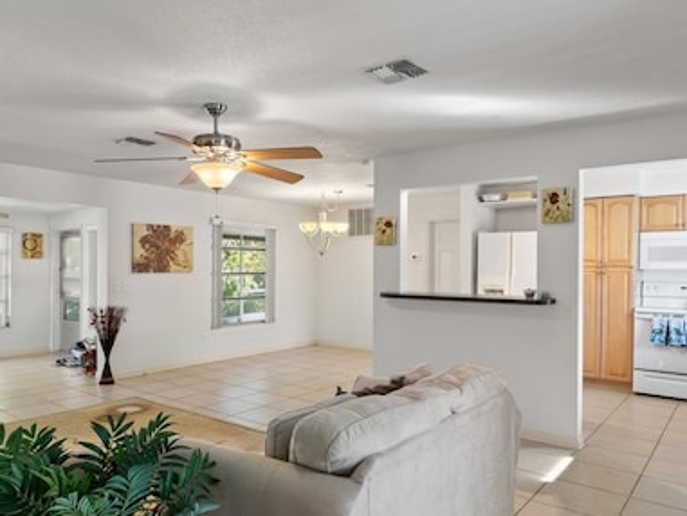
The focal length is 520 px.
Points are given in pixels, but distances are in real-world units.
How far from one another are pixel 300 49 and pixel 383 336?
3.14 m

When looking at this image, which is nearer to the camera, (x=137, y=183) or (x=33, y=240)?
(x=137, y=183)

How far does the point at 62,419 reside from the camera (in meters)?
4.55

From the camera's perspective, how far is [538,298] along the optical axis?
14.0 feet

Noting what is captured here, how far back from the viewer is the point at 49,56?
2624mm

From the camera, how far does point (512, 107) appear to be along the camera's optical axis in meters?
3.67

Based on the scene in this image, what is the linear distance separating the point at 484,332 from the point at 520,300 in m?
0.46

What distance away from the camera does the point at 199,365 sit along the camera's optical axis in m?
7.27

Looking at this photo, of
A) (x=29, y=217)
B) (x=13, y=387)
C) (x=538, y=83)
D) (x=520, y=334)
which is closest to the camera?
(x=538, y=83)

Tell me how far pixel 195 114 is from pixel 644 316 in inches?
201

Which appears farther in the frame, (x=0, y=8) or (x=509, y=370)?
(x=509, y=370)

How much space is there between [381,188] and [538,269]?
5.38 feet

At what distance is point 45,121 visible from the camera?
3776 millimetres

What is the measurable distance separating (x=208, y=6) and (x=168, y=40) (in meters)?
0.41

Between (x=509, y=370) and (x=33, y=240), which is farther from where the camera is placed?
(x=33, y=240)

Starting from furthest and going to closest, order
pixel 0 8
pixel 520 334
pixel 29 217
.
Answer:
pixel 29 217
pixel 520 334
pixel 0 8

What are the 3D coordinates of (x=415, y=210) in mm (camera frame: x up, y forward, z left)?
(721, 8131, -1072)

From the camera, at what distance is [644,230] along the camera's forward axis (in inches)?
242

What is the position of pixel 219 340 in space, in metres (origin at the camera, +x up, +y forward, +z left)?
(-1.26, 7.74, 1.92)

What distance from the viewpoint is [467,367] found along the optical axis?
8.65ft

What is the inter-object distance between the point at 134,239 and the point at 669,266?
626 cm

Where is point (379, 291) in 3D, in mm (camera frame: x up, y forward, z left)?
(-338, 5190, -337)

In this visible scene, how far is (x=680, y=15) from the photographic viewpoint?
95.5 inches
